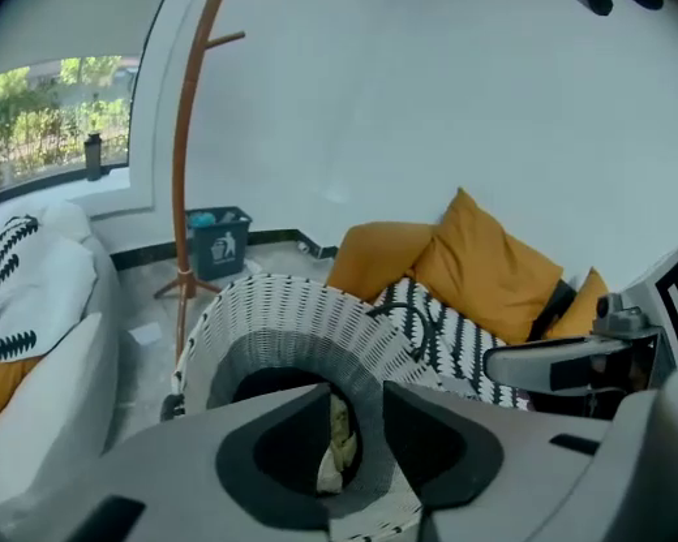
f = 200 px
How far away does the basket at (305,313) sit from the point where this was shot (inches)?

The depth is 16.2 in.

How far back from the lens is the small bin at (215,244) (inches)?

29.1 in or so.

Need depth of the point at (237,343) from the camera. [inches]

That's 14.9 in.

Need to know if the point at (503,319) is further from the camera than the point at (511,216). (Y/N)

N

How far back from the lens is the point at (243,228) (inches)?

31.6 in from the camera.

How far does the point at (316,117) lie from the point of view of this shot (inches)?

It's roughly 35.7 in from the lens.

